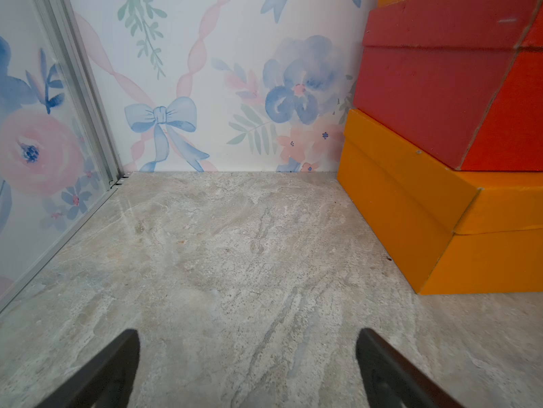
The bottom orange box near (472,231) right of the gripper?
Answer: yes
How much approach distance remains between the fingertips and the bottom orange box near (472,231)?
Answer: Roughly 95 millimeters ahead of the tips.
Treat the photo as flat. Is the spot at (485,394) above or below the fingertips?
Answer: The spot at (485,394) appears below the fingertips in the photo.
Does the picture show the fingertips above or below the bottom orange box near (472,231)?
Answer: The fingertips appear below the bottom orange box near (472,231) in the picture.
